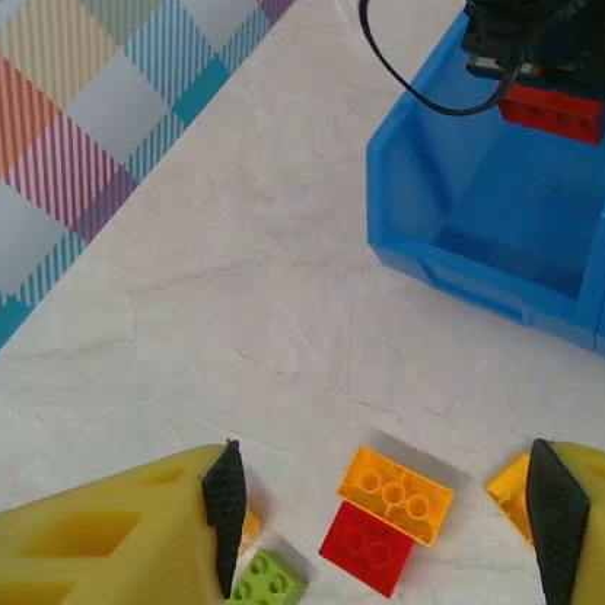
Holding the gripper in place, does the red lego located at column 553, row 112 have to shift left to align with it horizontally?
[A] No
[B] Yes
B
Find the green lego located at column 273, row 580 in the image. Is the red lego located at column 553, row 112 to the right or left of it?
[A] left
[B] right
B
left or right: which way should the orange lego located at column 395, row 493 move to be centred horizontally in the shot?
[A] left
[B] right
A
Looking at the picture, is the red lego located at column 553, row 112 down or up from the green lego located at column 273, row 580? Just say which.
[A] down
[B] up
B
